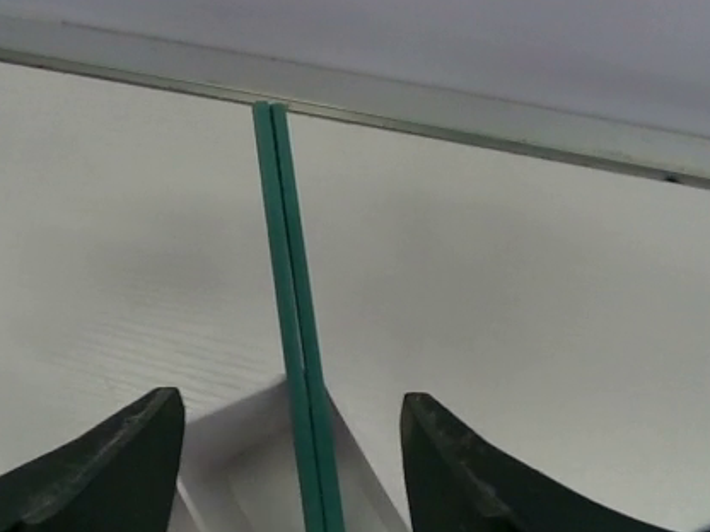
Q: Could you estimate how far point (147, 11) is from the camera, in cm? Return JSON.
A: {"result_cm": 31.8}
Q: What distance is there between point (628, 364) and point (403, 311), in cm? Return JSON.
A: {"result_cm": 9.3}
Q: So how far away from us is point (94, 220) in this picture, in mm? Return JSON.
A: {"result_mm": 288}
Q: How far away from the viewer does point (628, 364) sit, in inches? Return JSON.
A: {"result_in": 10.7}
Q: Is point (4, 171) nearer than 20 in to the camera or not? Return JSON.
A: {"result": true}
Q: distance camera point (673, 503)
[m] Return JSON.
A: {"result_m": 0.253}
